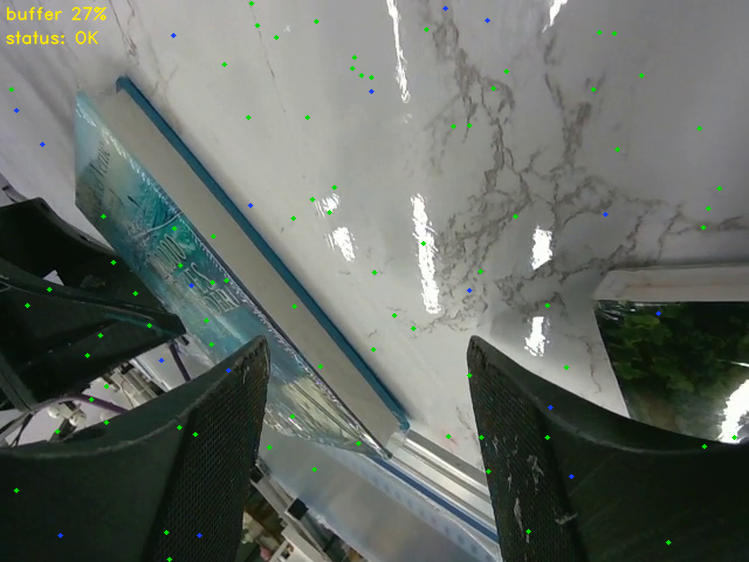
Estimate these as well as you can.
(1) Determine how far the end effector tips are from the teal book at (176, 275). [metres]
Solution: 0.148
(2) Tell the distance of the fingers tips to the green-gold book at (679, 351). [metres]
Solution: 0.086
